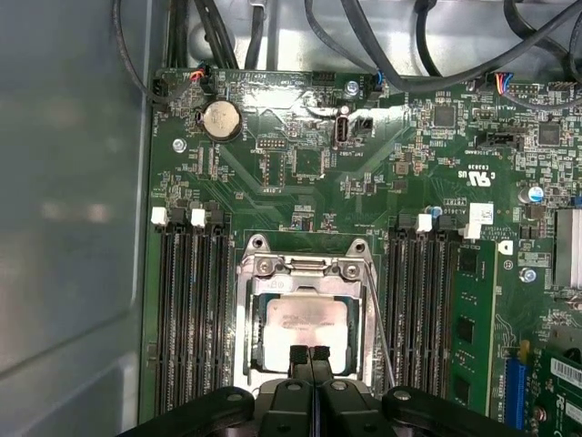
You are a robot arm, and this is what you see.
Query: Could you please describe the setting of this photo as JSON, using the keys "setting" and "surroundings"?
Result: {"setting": "inside an open computer or server case", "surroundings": "grey metal panels and dark cables"}
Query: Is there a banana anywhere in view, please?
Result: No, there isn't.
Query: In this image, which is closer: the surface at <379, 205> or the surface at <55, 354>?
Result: surface at <55, 354>
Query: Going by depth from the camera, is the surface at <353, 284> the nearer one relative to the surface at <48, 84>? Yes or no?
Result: No.
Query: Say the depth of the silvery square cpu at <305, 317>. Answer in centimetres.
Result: 19.0
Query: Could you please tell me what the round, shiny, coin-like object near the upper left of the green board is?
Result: A coin cell battery
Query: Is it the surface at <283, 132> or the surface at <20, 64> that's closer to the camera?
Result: surface at <20, 64>
